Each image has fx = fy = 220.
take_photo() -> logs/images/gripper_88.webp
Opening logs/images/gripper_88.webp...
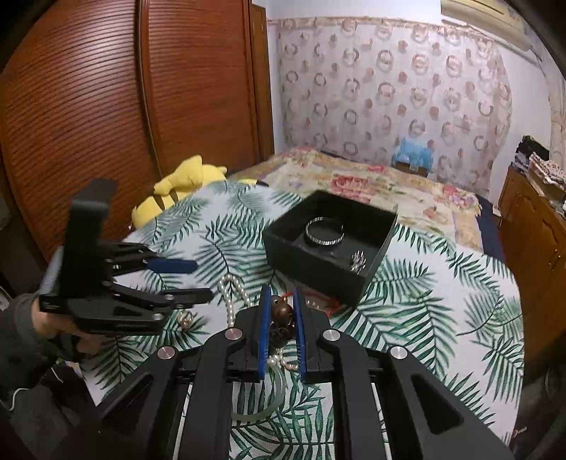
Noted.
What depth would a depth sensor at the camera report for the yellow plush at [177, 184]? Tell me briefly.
27.3 inches, roughly.

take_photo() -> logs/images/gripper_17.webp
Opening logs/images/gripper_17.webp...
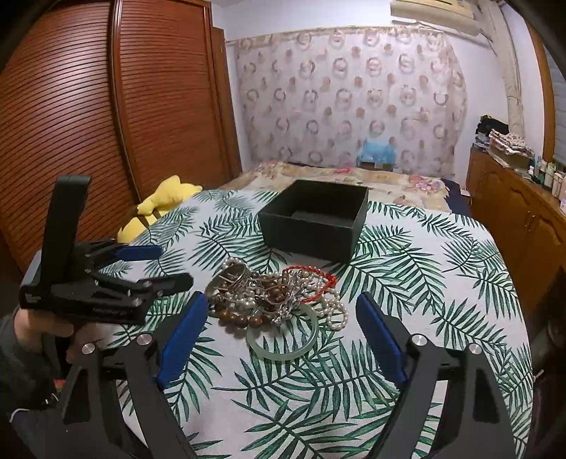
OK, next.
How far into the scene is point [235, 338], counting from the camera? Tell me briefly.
That's 7.9 inches.

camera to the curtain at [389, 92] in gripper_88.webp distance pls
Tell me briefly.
Approximately 56.5 inches.

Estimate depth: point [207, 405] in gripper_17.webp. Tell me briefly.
Roughly 5.6 inches from the viewpoint.

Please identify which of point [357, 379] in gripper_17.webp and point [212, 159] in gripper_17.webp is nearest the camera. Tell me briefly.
Closer: point [357, 379] in gripper_17.webp

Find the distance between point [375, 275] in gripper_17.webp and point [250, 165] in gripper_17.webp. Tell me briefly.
Roughly 98.1 inches.

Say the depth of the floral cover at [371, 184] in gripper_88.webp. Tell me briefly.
Depth: 43.8 inches.

